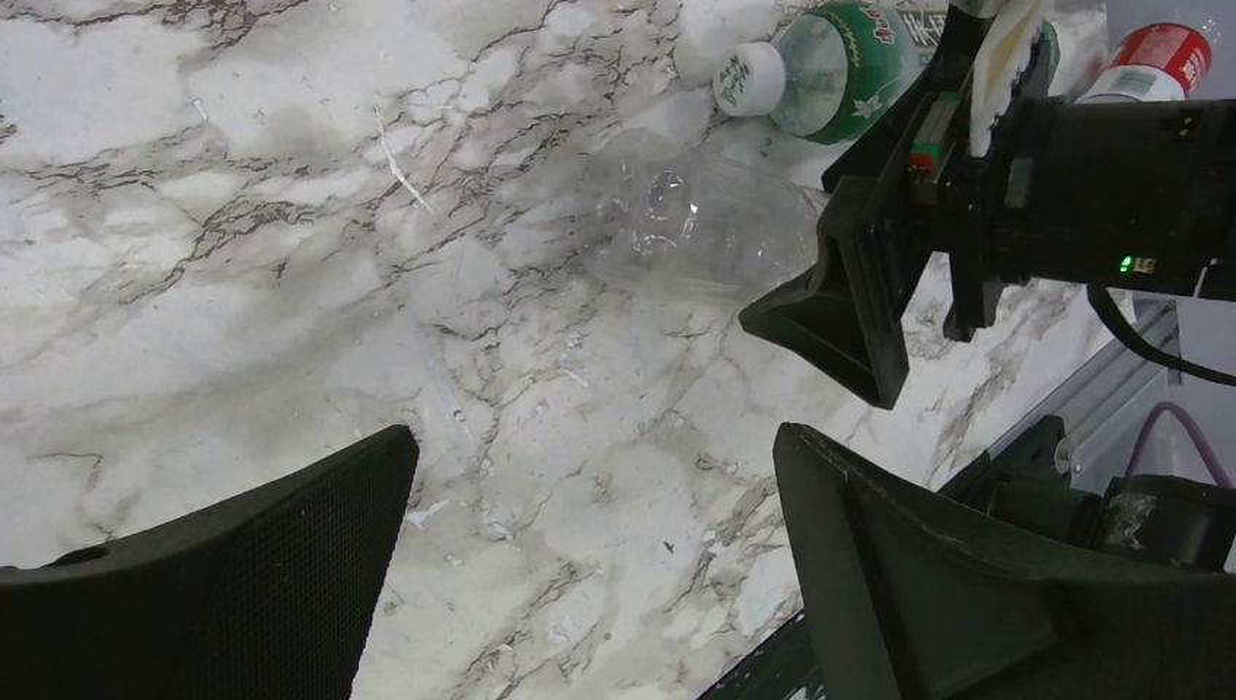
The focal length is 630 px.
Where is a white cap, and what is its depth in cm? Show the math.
Location: (748, 80)
Edges: (714, 79), (786, 79)
Apparent size = 786 - 714 = 72 px
True size ≈ 3.3 cm
Depth = focal length * true size / apparent size = 630 * 3.3 / 72 = 28.9 cm
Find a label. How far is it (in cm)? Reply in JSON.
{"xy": [1160, 61], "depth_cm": 44.1}
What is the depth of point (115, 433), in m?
0.207
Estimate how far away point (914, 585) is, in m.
0.082
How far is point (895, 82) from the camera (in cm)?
28.7
